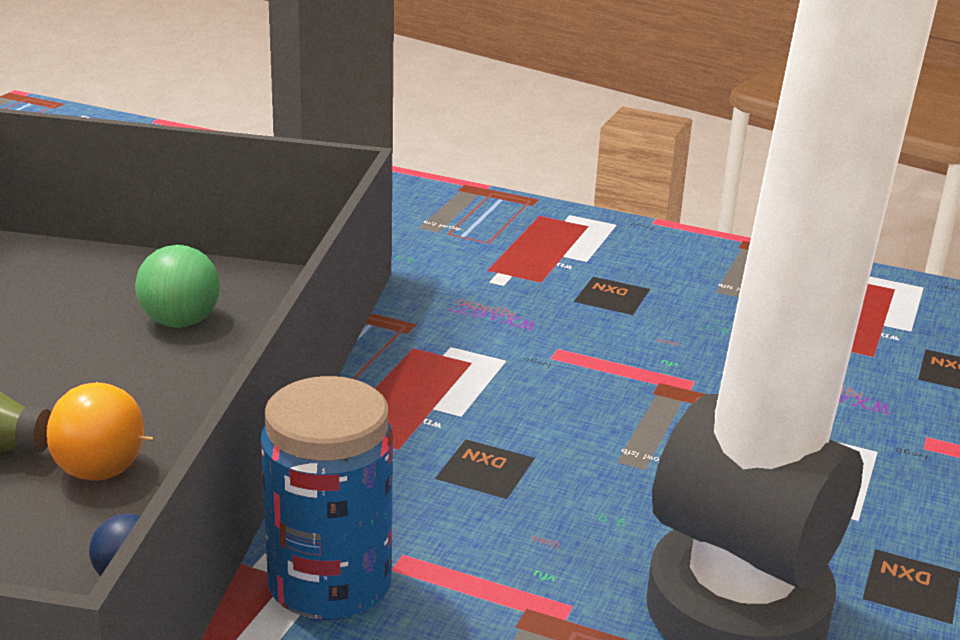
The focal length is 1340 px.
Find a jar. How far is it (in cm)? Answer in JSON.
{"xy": [328, 497], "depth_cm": 74.6}
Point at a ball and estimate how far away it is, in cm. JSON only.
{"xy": [177, 286], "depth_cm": 105.0}
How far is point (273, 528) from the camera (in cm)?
77.3
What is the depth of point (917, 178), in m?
3.218
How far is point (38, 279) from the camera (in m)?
1.155
